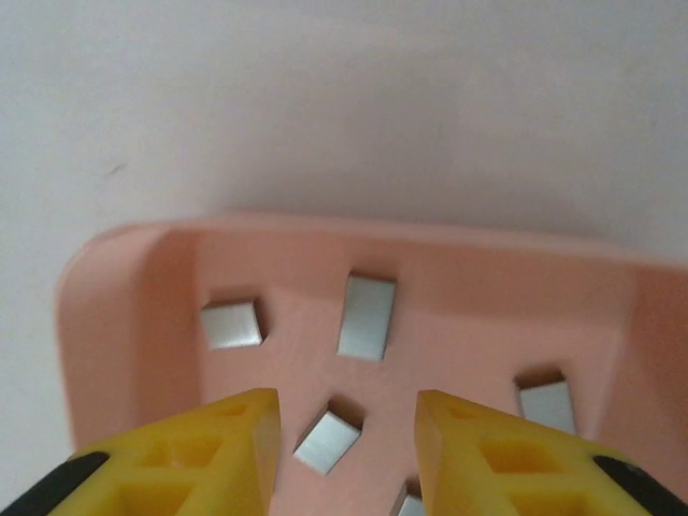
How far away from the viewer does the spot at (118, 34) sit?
about 10.3 cm
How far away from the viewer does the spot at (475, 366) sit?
about 11.8 cm
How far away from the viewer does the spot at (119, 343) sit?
about 9.2 cm
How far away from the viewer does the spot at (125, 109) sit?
about 10.8 cm
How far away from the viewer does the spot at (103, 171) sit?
about 11.4 cm
